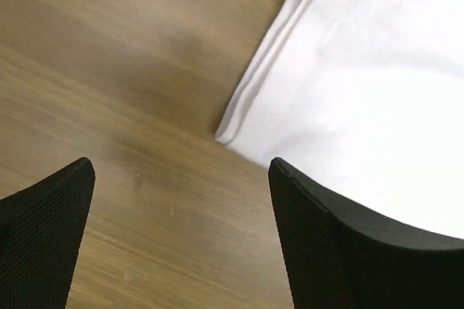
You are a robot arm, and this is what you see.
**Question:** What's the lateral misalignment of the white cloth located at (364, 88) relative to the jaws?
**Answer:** I'd say 10.4 centimeters right.

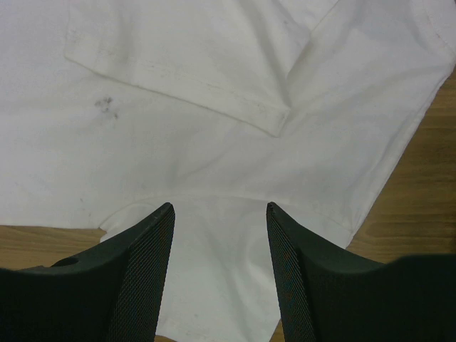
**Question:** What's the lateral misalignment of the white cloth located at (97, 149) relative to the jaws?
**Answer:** I'd say 10.5 centimeters left.

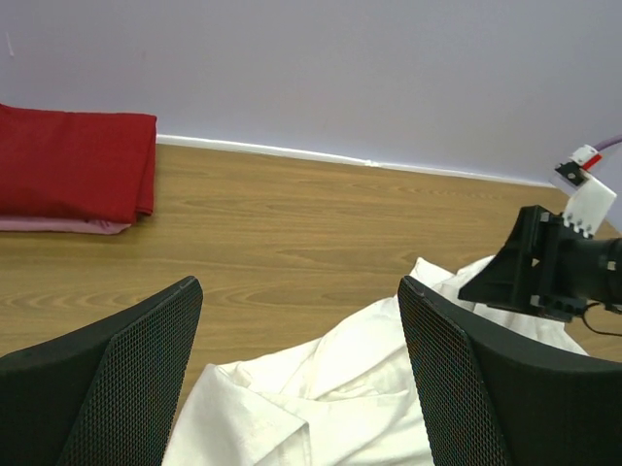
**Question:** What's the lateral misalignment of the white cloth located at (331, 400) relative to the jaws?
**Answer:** I'd say 2.5 centimeters right.

